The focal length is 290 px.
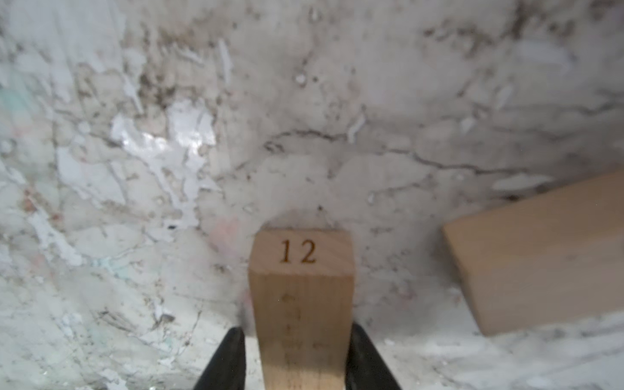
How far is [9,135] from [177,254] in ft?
0.159

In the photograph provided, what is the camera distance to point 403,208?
7.3 centimetres

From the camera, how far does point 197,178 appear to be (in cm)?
6.9

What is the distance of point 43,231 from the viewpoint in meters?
0.078

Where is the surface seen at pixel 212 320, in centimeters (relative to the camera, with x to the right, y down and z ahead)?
(-3.5, 4.0, 9.9)

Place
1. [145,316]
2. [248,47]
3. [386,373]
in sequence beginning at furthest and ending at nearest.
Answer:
[145,316] → [386,373] → [248,47]

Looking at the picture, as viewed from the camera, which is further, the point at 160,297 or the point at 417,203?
the point at 160,297

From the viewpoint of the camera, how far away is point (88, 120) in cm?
6.0

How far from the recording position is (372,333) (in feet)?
0.331

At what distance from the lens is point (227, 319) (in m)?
0.098

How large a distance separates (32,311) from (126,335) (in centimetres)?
3.4

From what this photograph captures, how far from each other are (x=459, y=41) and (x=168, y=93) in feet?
0.187

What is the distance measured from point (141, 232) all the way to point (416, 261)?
3.03 inches

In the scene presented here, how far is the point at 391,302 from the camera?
0.303 ft

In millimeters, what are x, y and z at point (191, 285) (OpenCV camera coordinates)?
(-38, 26, 90)

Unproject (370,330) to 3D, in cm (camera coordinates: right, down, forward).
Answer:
(1.9, 4.2, 10.0)

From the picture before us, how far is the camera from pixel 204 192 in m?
0.071

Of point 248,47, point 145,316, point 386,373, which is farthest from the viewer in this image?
point 145,316

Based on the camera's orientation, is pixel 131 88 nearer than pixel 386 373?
Yes

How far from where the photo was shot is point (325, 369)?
0.289 feet

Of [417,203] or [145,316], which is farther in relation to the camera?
[145,316]

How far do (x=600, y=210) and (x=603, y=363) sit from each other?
75 millimetres

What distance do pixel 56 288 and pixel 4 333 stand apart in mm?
46
